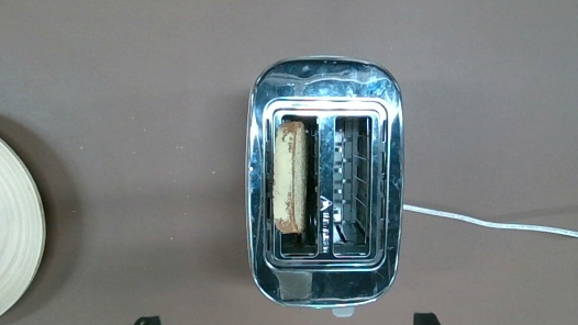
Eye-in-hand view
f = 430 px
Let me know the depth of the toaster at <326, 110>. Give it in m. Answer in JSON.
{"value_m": 0.407}
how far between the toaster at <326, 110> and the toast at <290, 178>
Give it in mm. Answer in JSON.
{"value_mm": 74}
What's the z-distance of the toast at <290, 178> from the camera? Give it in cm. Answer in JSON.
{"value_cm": 39.8}
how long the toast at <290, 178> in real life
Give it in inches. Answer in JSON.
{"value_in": 4.1}
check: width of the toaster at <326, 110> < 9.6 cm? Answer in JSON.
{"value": false}
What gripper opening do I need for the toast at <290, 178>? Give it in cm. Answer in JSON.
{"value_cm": 3.1}
